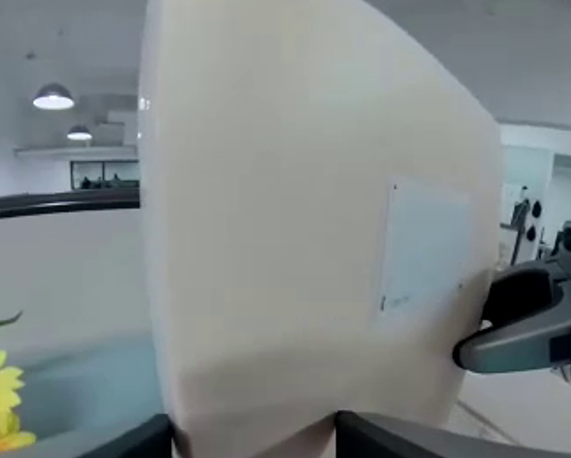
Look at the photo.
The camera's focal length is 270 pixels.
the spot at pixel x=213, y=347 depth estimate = 3 in.
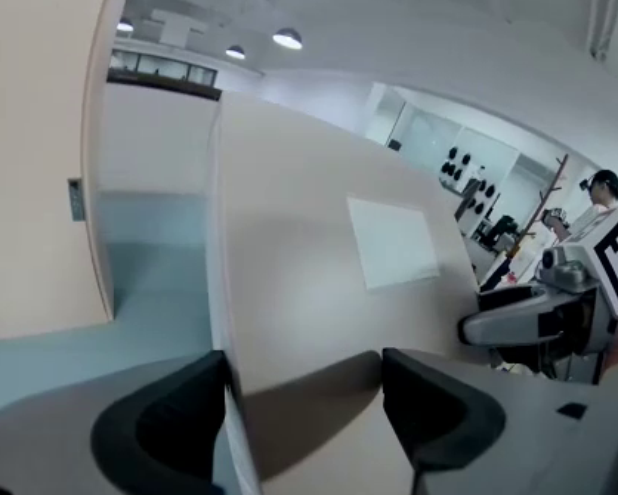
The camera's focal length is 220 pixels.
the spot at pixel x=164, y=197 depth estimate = 18 in.
